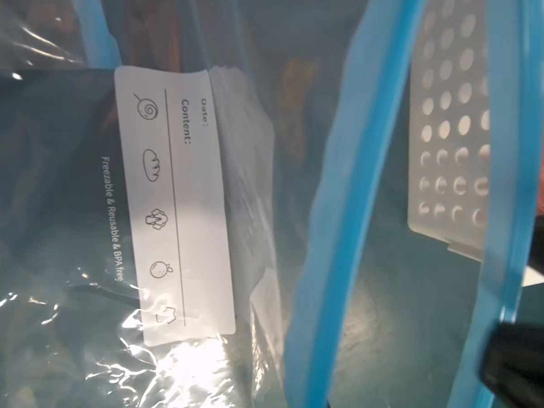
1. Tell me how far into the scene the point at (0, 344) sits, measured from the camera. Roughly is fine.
Approximately 17 centimetres
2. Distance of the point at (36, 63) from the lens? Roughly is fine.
Approximately 16 centimetres
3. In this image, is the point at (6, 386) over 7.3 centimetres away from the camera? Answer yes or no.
Yes
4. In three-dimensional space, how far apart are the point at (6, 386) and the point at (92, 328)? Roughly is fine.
Approximately 5 centimetres
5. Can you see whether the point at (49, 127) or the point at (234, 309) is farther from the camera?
The point at (234, 309)
